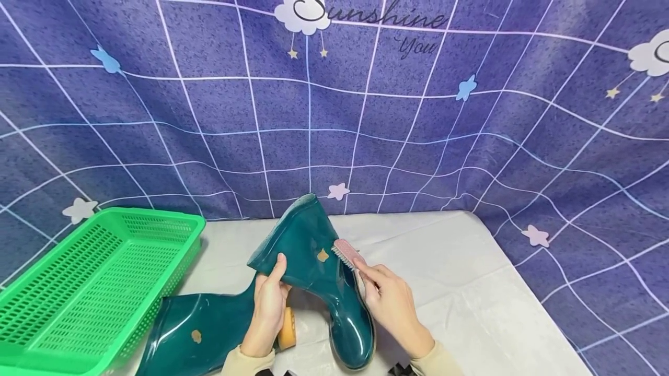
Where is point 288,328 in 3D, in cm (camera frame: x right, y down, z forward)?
(-9.7, 28.8, 45.9)

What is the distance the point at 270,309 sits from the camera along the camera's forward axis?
0.37 metres

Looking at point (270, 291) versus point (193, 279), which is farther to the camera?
point (193, 279)

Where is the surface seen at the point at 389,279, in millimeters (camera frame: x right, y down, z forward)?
(83, 173, 426)

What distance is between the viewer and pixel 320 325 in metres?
0.52

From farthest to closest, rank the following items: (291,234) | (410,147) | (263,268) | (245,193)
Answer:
1. (245,193)
2. (410,147)
3. (291,234)
4. (263,268)

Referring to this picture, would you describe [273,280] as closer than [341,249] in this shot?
Yes

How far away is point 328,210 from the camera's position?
2.391 ft

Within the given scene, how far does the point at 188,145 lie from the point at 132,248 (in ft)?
1.19

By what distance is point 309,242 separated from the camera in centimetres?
46.4

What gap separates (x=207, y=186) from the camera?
0.62 meters

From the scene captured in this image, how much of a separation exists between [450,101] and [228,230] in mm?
646

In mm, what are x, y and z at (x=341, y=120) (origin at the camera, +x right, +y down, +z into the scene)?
(1, -154, 513)

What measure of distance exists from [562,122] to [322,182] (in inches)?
20.04

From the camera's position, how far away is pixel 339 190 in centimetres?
67.1

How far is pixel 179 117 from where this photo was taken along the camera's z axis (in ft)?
1.47

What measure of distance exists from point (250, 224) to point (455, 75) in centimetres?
63.2

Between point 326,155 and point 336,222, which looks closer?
point 326,155

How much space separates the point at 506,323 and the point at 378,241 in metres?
0.33

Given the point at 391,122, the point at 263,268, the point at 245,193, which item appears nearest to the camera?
the point at 263,268

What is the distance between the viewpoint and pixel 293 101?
1.572 ft

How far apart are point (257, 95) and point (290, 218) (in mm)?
258

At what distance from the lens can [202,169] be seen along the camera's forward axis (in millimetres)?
589
